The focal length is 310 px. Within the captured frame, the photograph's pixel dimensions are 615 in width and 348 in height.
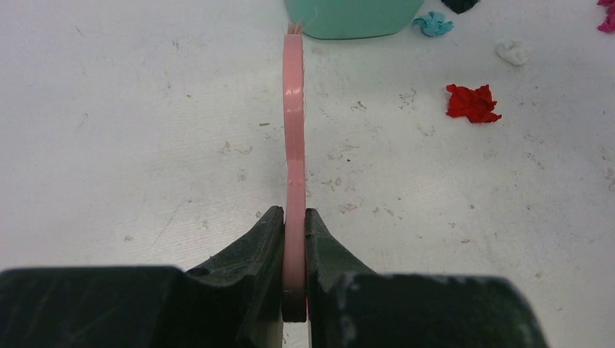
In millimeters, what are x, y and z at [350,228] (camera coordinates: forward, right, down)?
(357, 51, 58)

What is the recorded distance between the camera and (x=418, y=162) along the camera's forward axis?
1.283 ft

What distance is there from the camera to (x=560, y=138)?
430mm

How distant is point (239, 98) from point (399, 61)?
0.224 meters

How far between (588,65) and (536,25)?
0.322 ft

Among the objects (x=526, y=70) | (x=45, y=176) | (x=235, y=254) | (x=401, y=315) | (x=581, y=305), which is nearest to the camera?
(x=401, y=315)

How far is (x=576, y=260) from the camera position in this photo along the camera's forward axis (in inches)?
15.00

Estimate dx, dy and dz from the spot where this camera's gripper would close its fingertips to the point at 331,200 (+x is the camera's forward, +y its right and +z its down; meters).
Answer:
(0.214, 0.035, 0.009)

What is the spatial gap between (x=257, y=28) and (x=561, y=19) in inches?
18.98

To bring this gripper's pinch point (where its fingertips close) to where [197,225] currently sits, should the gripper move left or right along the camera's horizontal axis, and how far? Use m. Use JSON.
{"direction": "left", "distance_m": 0.111}

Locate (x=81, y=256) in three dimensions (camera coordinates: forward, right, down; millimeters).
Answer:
(314, -227, 79)

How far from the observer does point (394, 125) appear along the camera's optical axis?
0.401m

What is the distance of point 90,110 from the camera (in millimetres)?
357

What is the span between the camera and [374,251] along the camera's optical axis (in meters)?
0.353

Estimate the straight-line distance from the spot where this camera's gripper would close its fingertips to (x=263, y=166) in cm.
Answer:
22.2

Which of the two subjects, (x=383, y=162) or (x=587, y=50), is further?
(x=587, y=50)

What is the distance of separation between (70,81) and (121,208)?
0.553 feet

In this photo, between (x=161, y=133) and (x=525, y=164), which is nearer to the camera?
(x=161, y=133)

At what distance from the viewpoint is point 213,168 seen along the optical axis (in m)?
0.356

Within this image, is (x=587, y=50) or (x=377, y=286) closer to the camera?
(x=377, y=286)

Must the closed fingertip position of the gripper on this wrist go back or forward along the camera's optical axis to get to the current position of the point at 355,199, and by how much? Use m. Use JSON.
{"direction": "forward", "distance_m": 0.218}

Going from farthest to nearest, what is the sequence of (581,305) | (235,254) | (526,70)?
1. (526,70)
2. (581,305)
3. (235,254)

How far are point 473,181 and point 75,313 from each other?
431 millimetres

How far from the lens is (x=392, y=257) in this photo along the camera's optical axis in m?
0.354

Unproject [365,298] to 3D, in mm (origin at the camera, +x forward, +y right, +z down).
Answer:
(32, 6, 12)

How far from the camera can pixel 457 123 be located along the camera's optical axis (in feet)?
1.360

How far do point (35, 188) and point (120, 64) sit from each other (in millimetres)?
169
